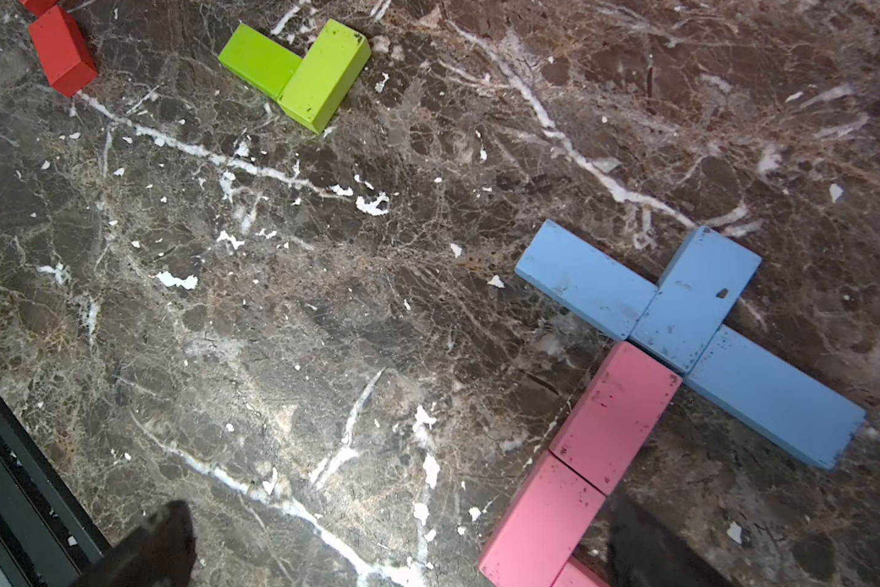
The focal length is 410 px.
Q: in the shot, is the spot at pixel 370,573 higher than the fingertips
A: no
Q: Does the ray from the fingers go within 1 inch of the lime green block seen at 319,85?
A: no
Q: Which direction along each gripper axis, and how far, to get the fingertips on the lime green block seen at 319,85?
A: 0.050 m to the left, 0.077 m up, 0.213 m forward
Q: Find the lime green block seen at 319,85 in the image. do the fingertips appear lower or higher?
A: lower
